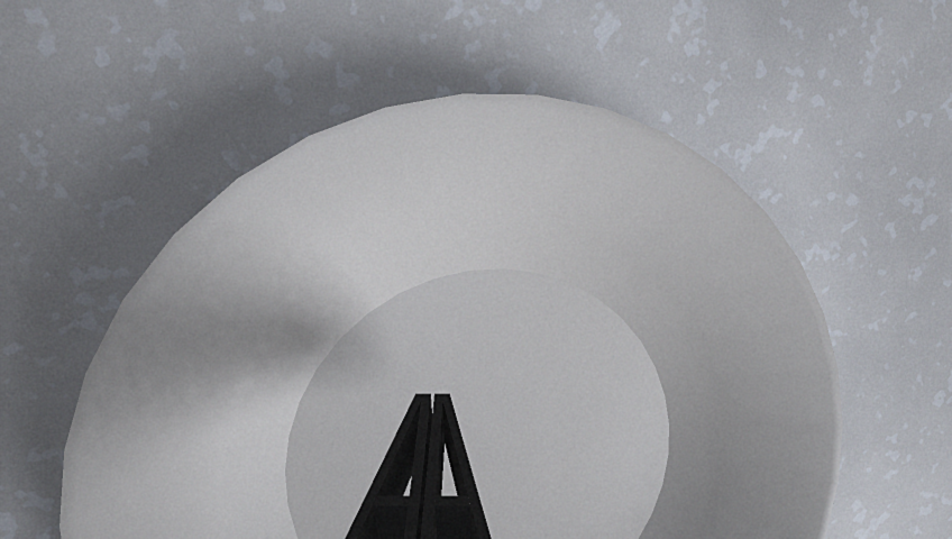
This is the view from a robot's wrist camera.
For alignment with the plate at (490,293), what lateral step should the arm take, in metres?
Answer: right 0.014 m
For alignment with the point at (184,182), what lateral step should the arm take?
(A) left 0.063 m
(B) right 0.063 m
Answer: (A) left 0.063 m
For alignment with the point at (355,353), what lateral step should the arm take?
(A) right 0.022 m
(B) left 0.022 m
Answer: (B) left 0.022 m
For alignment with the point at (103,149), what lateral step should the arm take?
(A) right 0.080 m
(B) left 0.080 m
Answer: (B) left 0.080 m
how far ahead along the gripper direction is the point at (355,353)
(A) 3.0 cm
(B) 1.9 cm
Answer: (B) 1.9 cm
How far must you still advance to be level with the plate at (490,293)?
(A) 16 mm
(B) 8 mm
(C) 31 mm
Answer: (C) 31 mm
